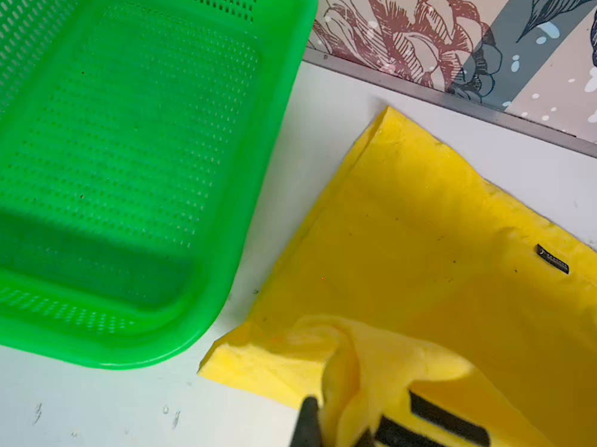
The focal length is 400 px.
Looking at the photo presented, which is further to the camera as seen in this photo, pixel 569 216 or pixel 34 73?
pixel 569 216

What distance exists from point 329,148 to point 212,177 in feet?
0.428

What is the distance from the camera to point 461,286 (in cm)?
41.0

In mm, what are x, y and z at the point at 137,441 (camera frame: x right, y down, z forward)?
(-121, 153, 334)

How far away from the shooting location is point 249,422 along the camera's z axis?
0.350 metres

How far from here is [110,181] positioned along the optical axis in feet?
1.252

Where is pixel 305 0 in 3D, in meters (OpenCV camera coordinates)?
(0.008, -0.201, 0.368)

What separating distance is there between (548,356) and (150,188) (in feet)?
1.379

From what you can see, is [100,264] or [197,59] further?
[197,59]

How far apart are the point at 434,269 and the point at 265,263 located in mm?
173

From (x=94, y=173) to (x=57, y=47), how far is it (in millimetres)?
133

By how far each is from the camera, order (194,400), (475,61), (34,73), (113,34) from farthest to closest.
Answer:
1. (475,61)
2. (113,34)
3. (34,73)
4. (194,400)

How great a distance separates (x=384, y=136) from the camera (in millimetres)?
437

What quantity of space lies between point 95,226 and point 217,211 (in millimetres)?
103

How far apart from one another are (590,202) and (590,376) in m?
0.202

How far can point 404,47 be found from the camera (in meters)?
0.472

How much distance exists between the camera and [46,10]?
0.384m

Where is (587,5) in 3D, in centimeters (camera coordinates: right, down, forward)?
(30.1, -21.2, 37.9)

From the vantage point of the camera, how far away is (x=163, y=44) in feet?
1.414

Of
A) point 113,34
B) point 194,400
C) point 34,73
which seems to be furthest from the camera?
point 113,34

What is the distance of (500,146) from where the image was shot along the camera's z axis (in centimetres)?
48.1

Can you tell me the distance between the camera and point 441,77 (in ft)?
1.642
